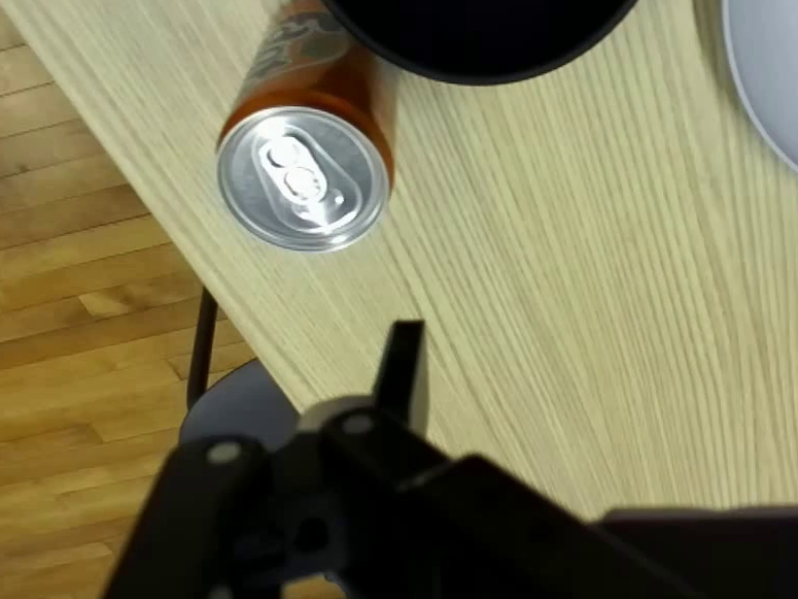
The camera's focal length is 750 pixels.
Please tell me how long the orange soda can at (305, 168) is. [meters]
0.077

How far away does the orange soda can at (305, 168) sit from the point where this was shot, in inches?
9.3

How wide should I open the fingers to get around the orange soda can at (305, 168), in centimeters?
5.1

